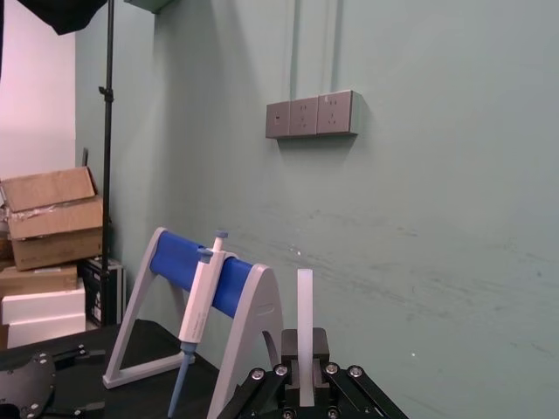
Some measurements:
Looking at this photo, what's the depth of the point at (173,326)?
The depth is 138.2 cm.
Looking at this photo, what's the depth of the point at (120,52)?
The depth is 164.6 cm.
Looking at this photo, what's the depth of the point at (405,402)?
The depth is 67.2 cm.
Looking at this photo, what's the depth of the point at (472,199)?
The depth is 58.1 cm.
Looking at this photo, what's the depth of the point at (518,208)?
The depth is 53.5 cm.
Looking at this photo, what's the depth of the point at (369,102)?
The depth is 71.4 cm.
